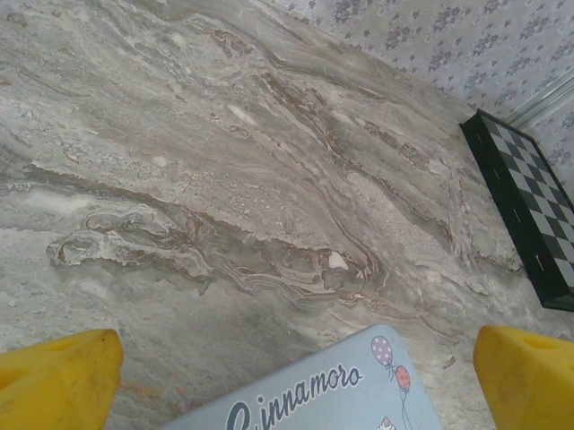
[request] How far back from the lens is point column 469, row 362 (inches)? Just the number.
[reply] 13.9
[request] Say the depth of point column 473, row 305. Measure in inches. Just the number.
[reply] 15.8
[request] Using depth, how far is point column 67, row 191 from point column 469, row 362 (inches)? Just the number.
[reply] 15.3
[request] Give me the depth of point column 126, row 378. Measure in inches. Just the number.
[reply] 8.0
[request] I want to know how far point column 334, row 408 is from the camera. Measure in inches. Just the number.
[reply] 6.9
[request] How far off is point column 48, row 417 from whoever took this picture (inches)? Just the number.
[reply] 2.7
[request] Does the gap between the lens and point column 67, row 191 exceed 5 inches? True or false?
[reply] true
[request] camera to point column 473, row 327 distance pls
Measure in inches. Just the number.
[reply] 15.1
